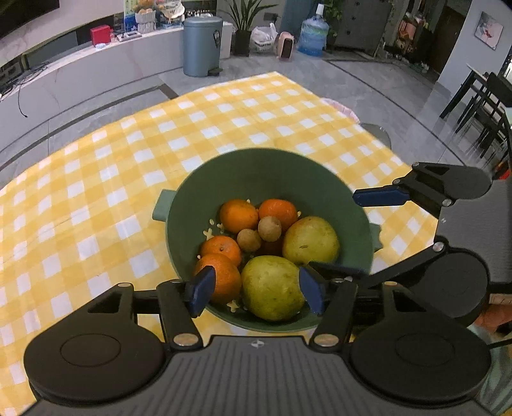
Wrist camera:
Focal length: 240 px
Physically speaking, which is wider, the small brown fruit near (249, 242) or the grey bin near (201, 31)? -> grey bin
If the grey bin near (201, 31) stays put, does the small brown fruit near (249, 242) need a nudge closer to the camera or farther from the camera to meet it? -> farther
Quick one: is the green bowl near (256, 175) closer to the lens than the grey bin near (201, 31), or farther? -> closer
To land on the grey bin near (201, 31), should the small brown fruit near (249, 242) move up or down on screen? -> up
